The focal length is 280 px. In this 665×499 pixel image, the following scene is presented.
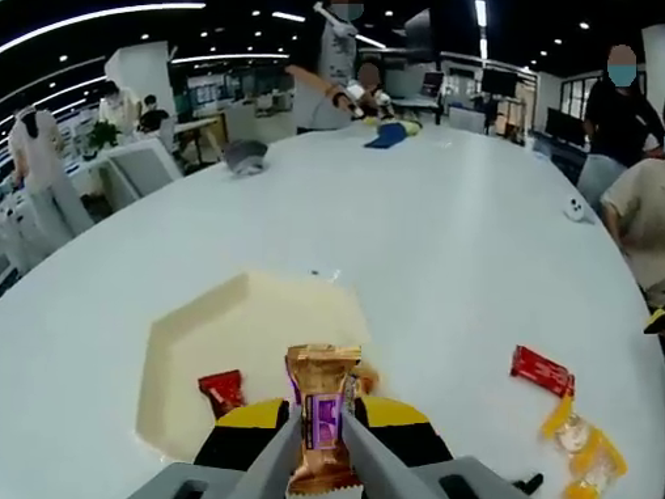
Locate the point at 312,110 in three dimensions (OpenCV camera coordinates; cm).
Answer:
(-8.7, -65.6, 119.1)

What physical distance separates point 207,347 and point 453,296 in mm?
270

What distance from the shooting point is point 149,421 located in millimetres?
143

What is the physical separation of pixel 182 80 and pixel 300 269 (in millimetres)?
3713

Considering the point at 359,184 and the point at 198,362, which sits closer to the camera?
the point at 198,362

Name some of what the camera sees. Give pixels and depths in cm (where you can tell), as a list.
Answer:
- cream hexagonal tray (204, 339): 23.3 cm
- red bar (541, 369): 18.9 cm
- orange wrapper (367, 376): 19.5 cm
- red candy (223, 390): 18.3 cm
- gold-wrapped candy (322, 389)

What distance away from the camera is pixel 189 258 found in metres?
0.369

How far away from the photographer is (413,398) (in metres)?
0.198

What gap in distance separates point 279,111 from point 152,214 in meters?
5.135

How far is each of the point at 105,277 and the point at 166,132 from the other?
1721 mm

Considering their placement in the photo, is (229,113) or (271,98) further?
(271,98)

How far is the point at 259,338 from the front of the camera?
9.55 inches

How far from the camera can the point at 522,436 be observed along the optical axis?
0.495 ft

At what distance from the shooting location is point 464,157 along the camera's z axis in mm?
855

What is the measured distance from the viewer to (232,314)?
0.259 meters

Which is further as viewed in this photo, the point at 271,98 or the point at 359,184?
the point at 271,98

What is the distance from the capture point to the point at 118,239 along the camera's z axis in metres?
0.436

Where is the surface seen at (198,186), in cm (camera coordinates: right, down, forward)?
(-34.0, -16.6, 64.0)
